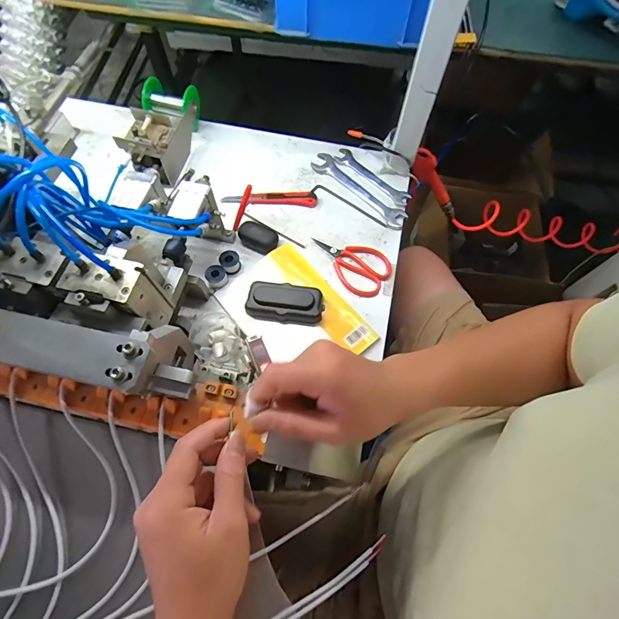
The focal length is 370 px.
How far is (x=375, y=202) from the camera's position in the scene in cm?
61.0

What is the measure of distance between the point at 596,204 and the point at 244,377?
1446mm

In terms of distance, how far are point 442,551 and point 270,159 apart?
0.60 m

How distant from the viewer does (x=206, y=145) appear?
659 millimetres

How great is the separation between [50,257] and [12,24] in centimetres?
64.6

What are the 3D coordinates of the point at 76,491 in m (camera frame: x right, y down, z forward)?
(-0.217, 0.170, 0.343)

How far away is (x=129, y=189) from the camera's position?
1.621ft

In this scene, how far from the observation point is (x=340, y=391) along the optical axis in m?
0.27

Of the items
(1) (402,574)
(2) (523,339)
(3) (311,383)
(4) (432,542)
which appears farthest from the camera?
(2) (523,339)

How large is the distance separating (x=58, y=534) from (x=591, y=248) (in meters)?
1.17

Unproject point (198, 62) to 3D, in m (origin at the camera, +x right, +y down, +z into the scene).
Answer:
(-0.512, -1.141, 1.698)

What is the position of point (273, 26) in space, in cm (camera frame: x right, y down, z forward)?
(-5.5, -43.3, 56.3)

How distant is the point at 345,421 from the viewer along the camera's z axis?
0.880 ft

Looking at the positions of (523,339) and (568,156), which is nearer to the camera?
(523,339)

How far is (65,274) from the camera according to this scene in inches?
13.51

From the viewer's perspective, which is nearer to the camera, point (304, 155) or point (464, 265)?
point (304, 155)

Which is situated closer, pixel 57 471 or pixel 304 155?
pixel 57 471

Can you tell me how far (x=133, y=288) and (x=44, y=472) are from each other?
18.6cm

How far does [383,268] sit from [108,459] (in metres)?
0.42

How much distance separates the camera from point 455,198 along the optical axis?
1064mm

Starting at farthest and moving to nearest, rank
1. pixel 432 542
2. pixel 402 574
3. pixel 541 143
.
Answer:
pixel 541 143
pixel 402 574
pixel 432 542

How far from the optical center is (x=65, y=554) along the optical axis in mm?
310

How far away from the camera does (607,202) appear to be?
1.29m
